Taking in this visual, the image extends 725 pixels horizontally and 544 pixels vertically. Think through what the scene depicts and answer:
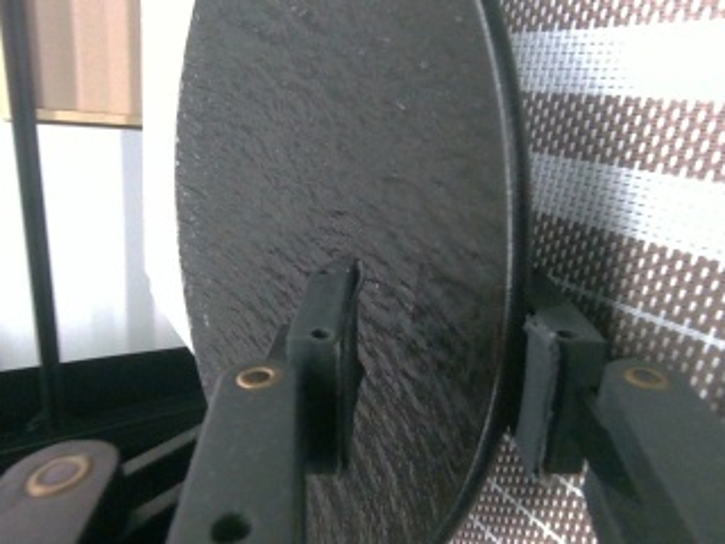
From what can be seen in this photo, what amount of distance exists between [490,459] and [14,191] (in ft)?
4.64

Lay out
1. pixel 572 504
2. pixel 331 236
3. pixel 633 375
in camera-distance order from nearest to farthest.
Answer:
pixel 633 375
pixel 572 504
pixel 331 236

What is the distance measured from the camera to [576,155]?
90 mm

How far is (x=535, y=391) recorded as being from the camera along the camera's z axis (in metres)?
0.07

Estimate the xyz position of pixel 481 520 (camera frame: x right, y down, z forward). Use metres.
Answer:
(0.029, 0.061, 0.119)

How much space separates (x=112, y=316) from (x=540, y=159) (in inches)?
58.43

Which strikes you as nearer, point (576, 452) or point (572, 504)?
point (576, 452)

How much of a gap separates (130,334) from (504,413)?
1515mm

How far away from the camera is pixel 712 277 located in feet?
0.24

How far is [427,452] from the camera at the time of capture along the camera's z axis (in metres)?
0.10

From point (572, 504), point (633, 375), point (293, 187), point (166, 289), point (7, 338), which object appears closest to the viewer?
point (633, 375)

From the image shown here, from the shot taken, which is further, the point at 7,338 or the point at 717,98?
the point at 7,338

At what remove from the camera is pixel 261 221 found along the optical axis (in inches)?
7.23

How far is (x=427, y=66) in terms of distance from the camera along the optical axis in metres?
0.09

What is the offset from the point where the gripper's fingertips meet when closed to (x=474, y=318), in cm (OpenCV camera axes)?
(0.6, 0.0, -3.4)

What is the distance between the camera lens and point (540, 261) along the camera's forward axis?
0.324 feet

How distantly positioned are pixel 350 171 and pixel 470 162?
0.162ft

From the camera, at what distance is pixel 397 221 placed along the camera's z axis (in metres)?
0.10

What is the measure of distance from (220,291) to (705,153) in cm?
19.0

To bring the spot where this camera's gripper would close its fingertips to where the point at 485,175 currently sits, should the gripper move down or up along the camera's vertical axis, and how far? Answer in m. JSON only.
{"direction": "up", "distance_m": 0.022}

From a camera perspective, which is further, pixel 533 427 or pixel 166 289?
pixel 166 289

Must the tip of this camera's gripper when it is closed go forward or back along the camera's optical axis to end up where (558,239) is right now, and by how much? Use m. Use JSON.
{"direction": "back", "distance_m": 0.018}

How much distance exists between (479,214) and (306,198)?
0.281 feet

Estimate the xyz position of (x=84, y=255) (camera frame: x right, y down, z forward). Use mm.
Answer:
(-731, -45, 1307)

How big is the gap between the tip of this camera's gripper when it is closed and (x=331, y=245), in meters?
0.04

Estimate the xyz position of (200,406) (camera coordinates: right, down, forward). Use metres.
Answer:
(-0.417, 0.347, 1.274)

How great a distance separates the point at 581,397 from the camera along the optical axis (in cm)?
6.7
